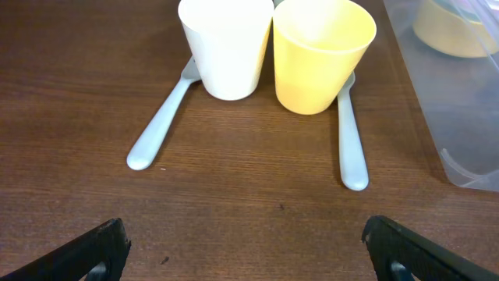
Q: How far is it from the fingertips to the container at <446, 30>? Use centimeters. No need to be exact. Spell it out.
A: thirty-one centimetres
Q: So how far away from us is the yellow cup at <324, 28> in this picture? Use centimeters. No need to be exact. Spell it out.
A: twenty-two centimetres
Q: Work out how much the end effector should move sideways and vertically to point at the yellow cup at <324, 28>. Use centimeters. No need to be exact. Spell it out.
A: right by seven centimetres; up by six centimetres
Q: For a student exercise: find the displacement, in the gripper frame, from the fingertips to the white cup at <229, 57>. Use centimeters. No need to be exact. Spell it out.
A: left by two centimetres; up by four centimetres; forward by fourteen centimetres
